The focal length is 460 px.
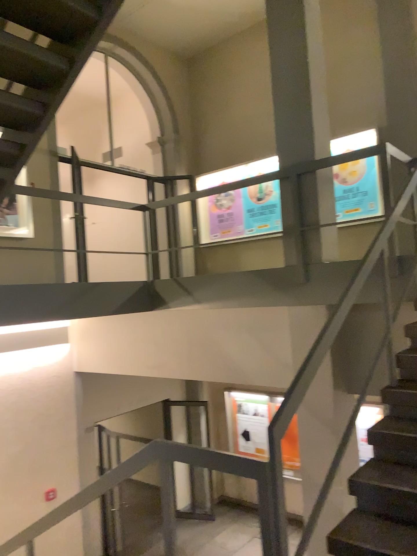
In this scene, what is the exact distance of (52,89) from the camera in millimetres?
2658

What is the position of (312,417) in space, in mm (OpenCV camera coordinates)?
(899, 1241, 3959)

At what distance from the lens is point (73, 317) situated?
14.8ft

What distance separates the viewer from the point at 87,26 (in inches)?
97.8

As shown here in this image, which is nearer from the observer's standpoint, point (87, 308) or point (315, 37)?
point (315, 37)

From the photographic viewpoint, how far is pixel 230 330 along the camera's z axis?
15.8ft

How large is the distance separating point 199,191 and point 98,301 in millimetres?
1543

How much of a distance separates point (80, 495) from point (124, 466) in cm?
34

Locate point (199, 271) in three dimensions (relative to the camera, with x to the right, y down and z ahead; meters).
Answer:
(-0.08, 0.00, 4.79)

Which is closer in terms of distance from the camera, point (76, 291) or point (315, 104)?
point (315, 104)

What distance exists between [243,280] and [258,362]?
2.93ft

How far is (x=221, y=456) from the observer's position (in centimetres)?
203

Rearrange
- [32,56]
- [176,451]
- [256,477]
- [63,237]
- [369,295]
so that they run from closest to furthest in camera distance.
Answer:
1. [256,477]
2. [176,451]
3. [32,56]
4. [369,295]
5. [63,237]

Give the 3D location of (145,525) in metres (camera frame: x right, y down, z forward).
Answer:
(-0.29, 1.19, 2.16)

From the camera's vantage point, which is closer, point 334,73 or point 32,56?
point 32,56

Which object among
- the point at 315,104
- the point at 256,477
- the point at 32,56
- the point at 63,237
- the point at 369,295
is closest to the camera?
the point at 256,477

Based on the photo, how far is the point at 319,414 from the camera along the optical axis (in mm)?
3953

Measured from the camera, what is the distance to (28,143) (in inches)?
111

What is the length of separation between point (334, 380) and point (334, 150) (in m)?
2.06

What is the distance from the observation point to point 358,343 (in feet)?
13.2

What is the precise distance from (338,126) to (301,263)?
1.30 metres

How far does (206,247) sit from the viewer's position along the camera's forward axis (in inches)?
182

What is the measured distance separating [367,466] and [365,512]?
0.84 feet
